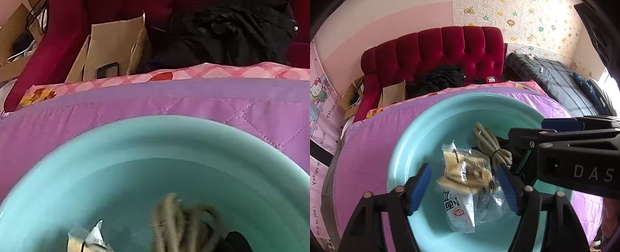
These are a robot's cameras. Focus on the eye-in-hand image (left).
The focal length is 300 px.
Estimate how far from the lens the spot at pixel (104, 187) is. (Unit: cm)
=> 23.1 centimeters
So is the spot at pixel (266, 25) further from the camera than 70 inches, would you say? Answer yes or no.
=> no
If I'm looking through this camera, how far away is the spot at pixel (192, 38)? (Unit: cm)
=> 77.8 centimeters
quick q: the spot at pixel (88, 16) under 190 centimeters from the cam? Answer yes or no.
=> yes
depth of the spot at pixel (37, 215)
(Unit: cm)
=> 22.0 centimeters
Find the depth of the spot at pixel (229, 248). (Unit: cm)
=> 18.9 centimeters
